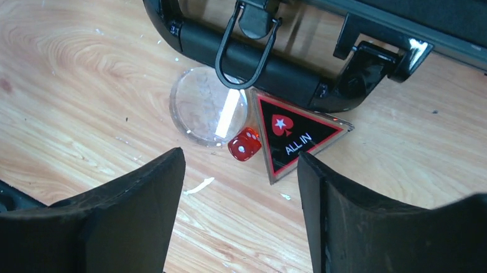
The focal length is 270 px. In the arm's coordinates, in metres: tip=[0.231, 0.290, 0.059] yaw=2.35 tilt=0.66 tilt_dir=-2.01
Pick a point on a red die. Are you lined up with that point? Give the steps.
Red die: pixel (244, 145)
Going straight down, the gripper lands at: (257, 134)
Error right in the image ≈ -0.008 m
Error up in the image ≈ -0.009 m
Image right, in the arm's axes = (cos(yaw), sin(yaw)) = (cos(2.35), sin(2.35)) = (-0.703, 0.711)
Image up, in the arm's axes = (-sin(yaw), cos(yaw)) = (-0.711, -0.703)
Move = error right * image right + error up * image up = -0.008 * (-0.703, 0.711) + (-0.009) * (-0.711, -0.703) = (0.012, 0.001) m
Target = tip + move = (0.231, 0.290) + (0.012, 0.001) = (0.243, 0.291) m
Distance to move = sqrt(0.012^2 + 0.001^2) = 0.012 m
Lined up (within 0.02 m)? 0.012 < 0.02, so yes
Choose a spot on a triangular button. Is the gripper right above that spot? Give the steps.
Triangular button: pixel (298, 130)
Going straight down, the gripper lands at: (257, 134)
Error right in the image ≈ 0.028 m
Error up in the image ≈ 0.006 m
Image right, in the arm's axes = (cos(yaw), sin(yaw)) = (cos(2.35), sin(2.35)) = (-0.703, 0.711)
Image up, in the arm's axes = (-sin(yaw), cos(yaw)) = (-0.711, -0.703)
Move = error right * image right + error up * image up = 0.028 * (-0.703, 0.711) + 0.006 * (-0.711, -0.703) = (-0.024, 0.016) m
Target = tip + move = (0.231, 0.290) + (-0.024, 0.016) = (0.207, 0.306) m
Distance to move = sqrt((-0.024)^2 + 0.016^2) = 0.029 m
Lined up (within 0.02 m)? 0.029 >= 0.02, so no
